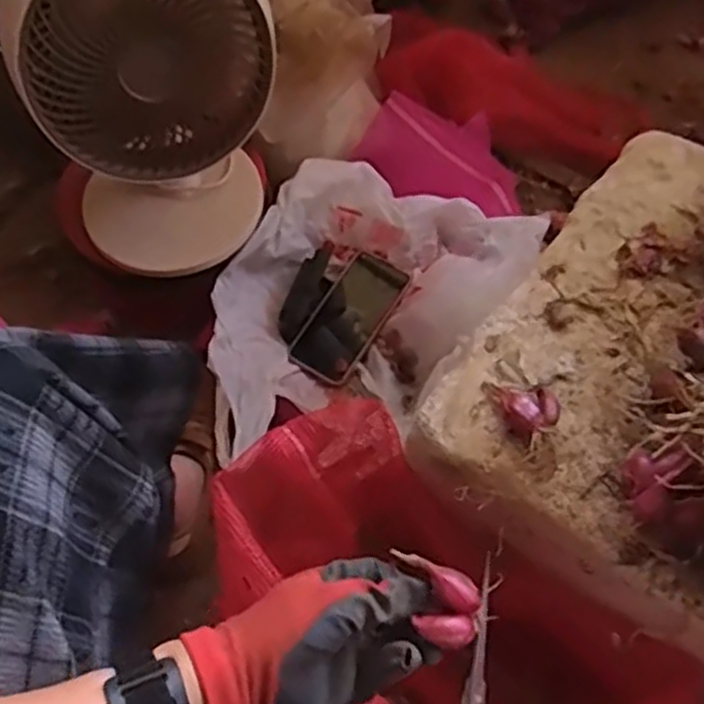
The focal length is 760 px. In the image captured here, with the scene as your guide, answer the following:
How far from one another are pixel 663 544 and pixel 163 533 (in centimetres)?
45.5

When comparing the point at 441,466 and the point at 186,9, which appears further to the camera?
the point at 186,9

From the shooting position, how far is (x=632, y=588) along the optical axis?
1.732 ft

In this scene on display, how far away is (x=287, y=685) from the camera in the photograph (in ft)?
1.33

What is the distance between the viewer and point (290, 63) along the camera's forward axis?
89.9 cm

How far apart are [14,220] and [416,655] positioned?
0.95 metres

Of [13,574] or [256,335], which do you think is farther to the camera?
[256,335]

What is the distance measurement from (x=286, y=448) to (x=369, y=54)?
0.52 metres

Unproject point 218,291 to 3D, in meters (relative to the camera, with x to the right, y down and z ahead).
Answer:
(-0.157, -0.070, 0.887)

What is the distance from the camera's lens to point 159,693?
0.36m

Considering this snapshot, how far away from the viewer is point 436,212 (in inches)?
37.56

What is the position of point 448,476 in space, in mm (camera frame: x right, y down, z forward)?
(74, 97, 581)

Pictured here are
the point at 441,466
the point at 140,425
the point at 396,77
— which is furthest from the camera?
the point at 396,77

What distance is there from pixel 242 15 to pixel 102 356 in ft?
1.11

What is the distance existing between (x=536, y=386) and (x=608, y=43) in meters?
0.98

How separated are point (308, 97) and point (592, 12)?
26.57 inches

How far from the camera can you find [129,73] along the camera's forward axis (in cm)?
68.4

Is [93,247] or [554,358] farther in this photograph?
[93,247]

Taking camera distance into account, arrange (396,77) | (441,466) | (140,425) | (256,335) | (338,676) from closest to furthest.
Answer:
(338,676), (441,466), (140,425), (256,335), (396,77)

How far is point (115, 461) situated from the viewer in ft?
1.47

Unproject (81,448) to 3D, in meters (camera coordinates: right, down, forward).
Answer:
(-0.157, 0.056, 0.433)

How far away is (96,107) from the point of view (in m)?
0.70

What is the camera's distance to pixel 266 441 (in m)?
0.64
